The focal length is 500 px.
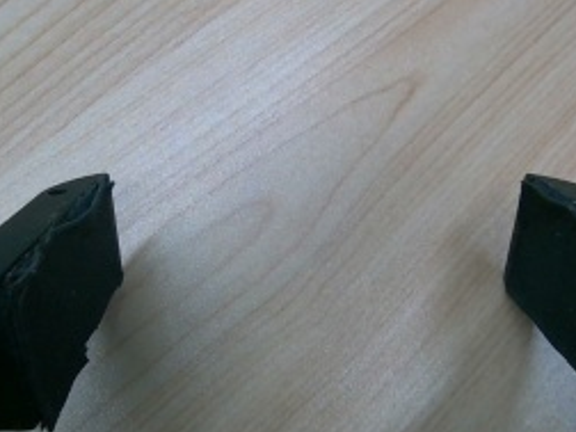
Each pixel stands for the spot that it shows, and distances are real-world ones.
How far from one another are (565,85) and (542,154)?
0.02m

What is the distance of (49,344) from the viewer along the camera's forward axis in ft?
0.22

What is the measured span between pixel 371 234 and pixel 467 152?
3.1cm

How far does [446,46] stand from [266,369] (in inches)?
3.61

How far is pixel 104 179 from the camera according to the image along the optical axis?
0.09 m

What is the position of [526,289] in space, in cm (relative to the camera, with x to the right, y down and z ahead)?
(4.4, 1.3, 9.1)

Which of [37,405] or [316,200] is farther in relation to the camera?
[316,200]

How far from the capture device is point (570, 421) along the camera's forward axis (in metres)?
0.09

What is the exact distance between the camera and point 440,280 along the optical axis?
4.04 inches

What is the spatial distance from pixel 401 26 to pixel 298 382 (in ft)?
0.31

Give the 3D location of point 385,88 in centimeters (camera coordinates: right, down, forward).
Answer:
(2.4, -3.1, 12.2)

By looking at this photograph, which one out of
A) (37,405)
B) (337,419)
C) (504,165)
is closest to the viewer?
(37,405)

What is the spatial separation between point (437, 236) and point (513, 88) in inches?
1.81

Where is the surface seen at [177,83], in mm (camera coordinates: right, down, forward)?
(-27, -33, 121)

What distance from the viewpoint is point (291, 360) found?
9.5 centimetres

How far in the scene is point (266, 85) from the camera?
4.79 inches

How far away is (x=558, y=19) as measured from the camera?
132 mm

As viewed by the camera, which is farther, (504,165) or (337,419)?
(504,165)

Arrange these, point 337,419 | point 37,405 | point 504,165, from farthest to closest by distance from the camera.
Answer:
point 504,165, point 337,419, point 37,405

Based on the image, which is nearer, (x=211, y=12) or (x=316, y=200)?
(x=316, y=200)

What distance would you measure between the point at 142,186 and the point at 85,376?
0.135 feet

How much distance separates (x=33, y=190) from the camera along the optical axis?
4.28 inches

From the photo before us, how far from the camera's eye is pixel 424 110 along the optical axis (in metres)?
0.12
